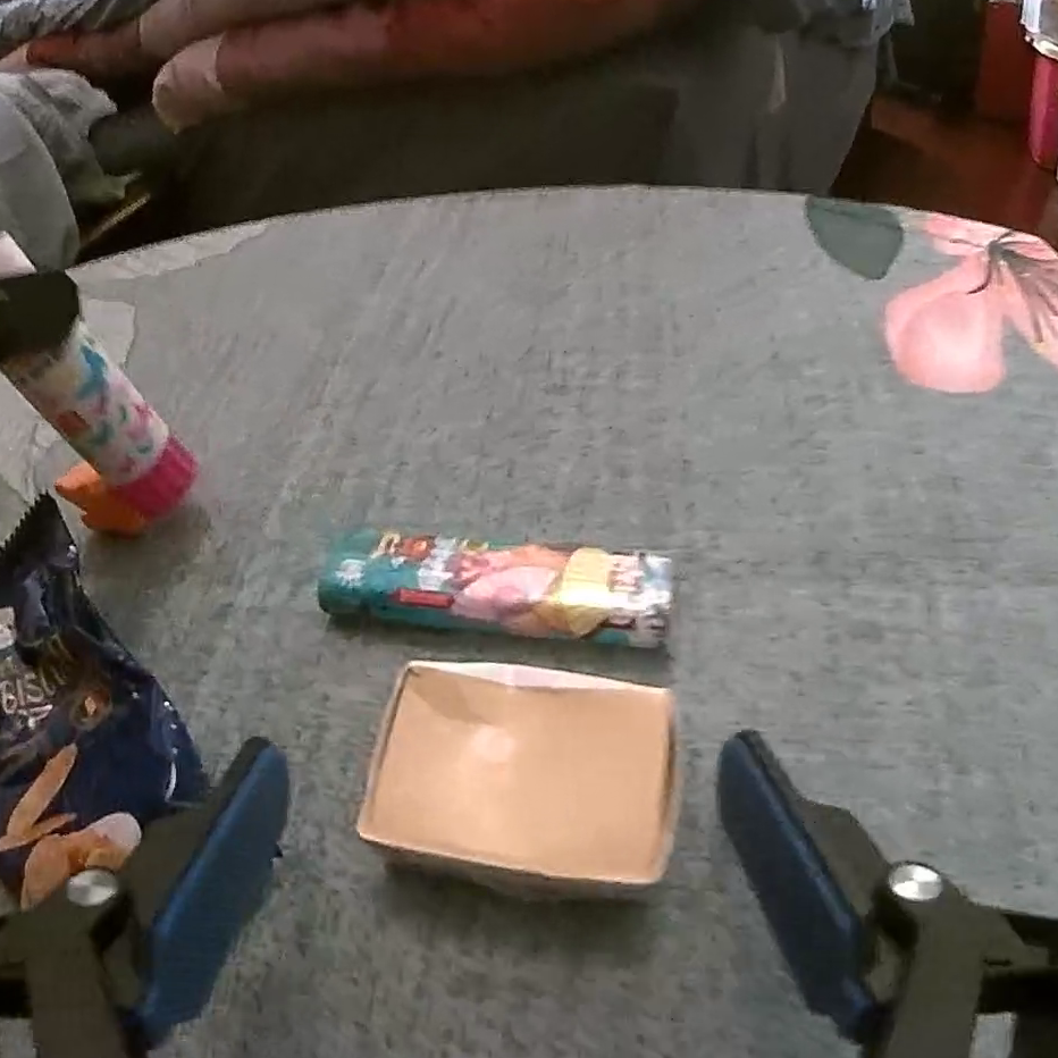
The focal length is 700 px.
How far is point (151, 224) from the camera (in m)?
0.637
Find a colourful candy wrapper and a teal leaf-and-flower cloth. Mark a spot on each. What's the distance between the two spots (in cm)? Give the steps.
Colourful candy wrapper: at (495, 590), depth ≈ 14.6 cm
Teal leaf-and-flower cloth: at (733, 375), depth ≈ 19.5 cm
Difference across the image ≈ 9.3 cm
Depth difference = 19.5 − 14.6 = 4.9 cm
Distance = √(difference across the image² + depth difference²) = √(9.3² + 4.9²) = 10.5 cm
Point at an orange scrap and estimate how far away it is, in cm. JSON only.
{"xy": [103, 505], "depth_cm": 17.5}
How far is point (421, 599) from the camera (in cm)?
14.9
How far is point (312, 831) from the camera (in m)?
0.129
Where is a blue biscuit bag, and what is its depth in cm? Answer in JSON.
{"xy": [52, 727], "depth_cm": 13.4}
